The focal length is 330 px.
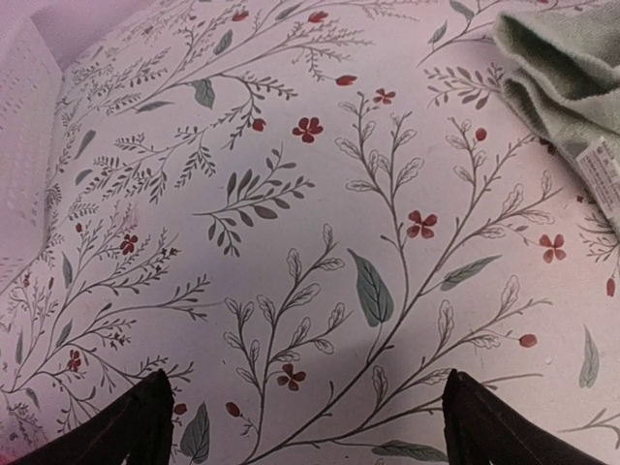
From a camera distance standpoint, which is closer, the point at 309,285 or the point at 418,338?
the point at 418,338

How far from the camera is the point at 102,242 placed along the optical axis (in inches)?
7.58

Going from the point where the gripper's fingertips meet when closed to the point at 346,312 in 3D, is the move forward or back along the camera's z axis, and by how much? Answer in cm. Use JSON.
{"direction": "forward", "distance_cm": 4.2}

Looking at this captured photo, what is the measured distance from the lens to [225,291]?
0.155 metres

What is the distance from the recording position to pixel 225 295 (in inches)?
6.07

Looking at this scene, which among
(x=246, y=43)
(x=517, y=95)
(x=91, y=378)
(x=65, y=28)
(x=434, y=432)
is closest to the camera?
(x=434, y=432)

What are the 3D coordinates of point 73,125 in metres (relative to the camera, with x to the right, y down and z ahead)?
(-0.233, -0.102, 0.263)

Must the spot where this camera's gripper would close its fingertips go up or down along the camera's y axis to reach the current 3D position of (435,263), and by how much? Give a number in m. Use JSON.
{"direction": "up", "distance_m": 0.037}

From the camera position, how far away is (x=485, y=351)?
0.372ft

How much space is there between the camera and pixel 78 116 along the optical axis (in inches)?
10.41

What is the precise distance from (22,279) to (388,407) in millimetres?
301

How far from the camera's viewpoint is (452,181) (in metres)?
0.141

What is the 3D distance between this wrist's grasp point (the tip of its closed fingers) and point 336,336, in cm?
4.2

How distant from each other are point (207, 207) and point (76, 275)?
118 millimetres

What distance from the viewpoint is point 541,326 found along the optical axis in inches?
4.30

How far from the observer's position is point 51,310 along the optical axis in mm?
190

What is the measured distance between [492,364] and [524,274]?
40mm

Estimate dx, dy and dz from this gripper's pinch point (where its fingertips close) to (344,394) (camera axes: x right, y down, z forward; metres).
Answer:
(0.015, 0.017, 0.030)

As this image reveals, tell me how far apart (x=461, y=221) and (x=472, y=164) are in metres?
0.030

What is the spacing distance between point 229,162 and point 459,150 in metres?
0.123

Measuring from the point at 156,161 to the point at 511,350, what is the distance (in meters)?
0.224

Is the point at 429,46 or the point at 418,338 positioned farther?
the point at 429,46

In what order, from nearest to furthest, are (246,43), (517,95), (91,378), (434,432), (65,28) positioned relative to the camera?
(434,432)
(517,95)
(91,378)
(246,43)
(65,28)

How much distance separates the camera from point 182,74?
0.227 meters

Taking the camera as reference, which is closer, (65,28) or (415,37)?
(415,37)

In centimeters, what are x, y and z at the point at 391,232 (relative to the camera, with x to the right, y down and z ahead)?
(3.7, 0.2, 14.2)

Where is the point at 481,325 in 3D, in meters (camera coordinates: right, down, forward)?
(0.071, 0.040, 0.117)
